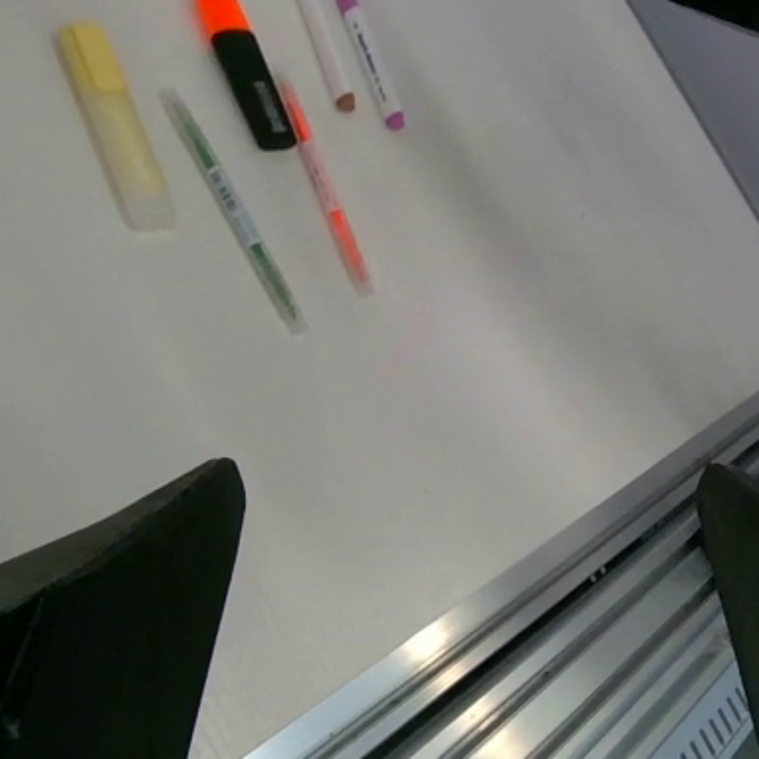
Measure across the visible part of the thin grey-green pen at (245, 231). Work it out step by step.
Actual size ≈ 15.5 cm
Edges: (168, 90), (301, 332)
Apparent size = √((301 − 168)² + (332 − 90)²) = 276 px
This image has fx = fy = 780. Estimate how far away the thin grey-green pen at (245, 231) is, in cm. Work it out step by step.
Depth = focal length × actual size ÷ apparent size = 780 × 15.5 ÷ 276 = 43.8 cm
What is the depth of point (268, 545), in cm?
36.1
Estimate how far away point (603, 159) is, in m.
0.638
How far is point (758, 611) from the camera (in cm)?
12.1
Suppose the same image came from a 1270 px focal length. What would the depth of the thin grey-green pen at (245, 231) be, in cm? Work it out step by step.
Depth = focal length × actual size ÷ apparent size = 1270 × 15.5 ÷ 276 = 71.3 cm
